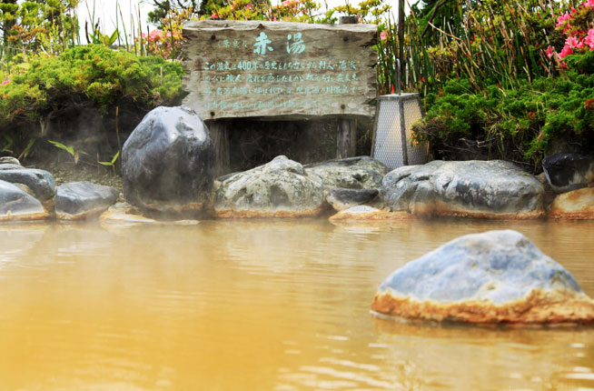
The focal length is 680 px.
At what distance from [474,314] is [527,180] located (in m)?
3.98

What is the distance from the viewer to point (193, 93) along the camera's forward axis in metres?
8.08

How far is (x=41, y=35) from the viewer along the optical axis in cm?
1171

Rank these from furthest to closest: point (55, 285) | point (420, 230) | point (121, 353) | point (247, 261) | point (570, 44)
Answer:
point (570, 44)
point (420, 230)
point (247, 261)
point (55, 285)
point (121, 353)

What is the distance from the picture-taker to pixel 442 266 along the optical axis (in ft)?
10.3

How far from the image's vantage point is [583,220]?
6.39m

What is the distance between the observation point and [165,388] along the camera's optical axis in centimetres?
243

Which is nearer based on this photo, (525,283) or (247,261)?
(525,283)

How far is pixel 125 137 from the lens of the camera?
904cm

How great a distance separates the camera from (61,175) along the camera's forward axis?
356 inches

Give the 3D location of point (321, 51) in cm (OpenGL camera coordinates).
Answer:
(30, 173, -813)

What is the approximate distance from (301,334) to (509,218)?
161 inches

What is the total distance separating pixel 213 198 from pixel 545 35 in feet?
14.4

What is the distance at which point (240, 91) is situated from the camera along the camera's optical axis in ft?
26.6

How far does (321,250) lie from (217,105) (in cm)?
356

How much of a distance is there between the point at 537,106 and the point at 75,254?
4.71 m

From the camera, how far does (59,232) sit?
6199 mm

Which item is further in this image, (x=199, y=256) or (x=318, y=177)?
(x=318, y=177)

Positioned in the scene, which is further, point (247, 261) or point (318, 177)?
point (318, 177)

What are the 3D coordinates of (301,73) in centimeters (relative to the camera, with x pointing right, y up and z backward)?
(6, 147, -813)

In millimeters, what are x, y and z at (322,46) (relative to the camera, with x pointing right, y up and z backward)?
(311, 1783, -8133)

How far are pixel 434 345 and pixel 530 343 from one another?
41 centimetres

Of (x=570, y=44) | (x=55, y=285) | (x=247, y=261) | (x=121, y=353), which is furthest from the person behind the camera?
(x=570, y=44)
